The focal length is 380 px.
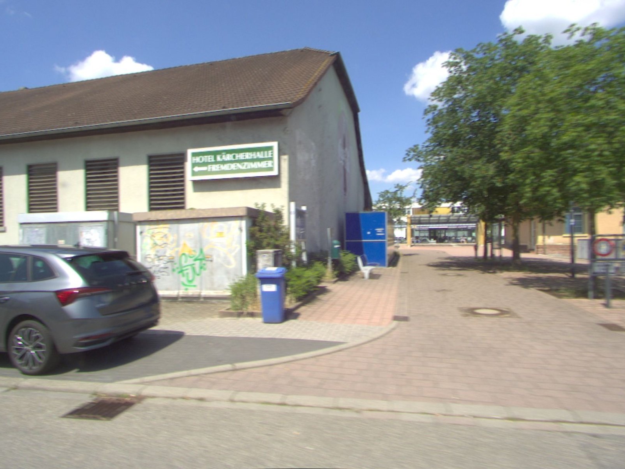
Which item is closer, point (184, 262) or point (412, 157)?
point (184, 262)

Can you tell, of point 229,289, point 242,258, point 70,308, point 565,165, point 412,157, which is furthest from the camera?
point 412,157

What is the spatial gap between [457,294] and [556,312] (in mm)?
2636

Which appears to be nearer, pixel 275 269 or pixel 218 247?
pixel 275 269

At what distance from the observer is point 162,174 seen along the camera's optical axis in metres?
12.0

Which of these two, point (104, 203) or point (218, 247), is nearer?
point (218, 247)

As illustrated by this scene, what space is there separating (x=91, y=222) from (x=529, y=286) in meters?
12.5

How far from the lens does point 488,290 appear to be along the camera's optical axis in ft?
35.7

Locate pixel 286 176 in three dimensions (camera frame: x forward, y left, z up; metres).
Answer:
(10.94, 0.75, 1.60)

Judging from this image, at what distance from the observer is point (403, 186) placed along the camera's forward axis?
30206 millimetres

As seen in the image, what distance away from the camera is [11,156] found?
13.2 meters

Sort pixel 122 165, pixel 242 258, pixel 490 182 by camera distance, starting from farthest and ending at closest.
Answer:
pixel 490 182
pixel 122 165
pixel 242 258

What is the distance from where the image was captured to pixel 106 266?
4814mm

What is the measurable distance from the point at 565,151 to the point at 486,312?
529cm

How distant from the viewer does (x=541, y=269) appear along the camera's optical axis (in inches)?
677

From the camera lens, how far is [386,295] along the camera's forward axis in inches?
407

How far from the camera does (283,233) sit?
9.20 m

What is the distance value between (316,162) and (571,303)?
8893 millimetres

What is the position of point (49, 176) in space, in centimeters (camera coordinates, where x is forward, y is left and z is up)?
(1303, 911, 191)

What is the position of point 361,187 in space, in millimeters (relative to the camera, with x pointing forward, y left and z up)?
(29288, -3716, 3402)

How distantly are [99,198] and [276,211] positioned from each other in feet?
22.4

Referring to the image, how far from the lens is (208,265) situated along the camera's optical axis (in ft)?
29.4

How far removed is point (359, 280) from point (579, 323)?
6991 mm
